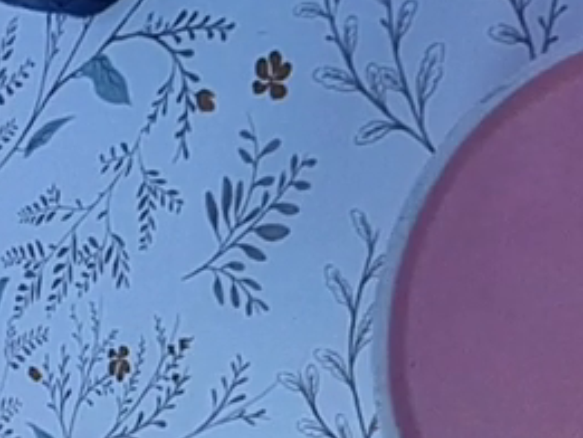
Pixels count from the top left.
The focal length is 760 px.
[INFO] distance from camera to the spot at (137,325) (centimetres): 28.6
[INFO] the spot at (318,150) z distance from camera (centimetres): 23.6
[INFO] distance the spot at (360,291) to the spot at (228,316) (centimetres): 5.4
